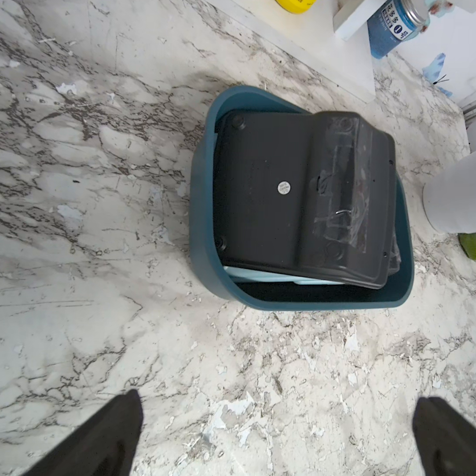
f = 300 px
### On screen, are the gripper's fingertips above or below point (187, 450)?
above

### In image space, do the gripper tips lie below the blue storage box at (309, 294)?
yes

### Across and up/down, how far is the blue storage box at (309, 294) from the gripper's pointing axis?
3 centimetres to the right and 6 centimetres down

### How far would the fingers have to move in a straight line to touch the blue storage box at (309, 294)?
about 15 centimetres

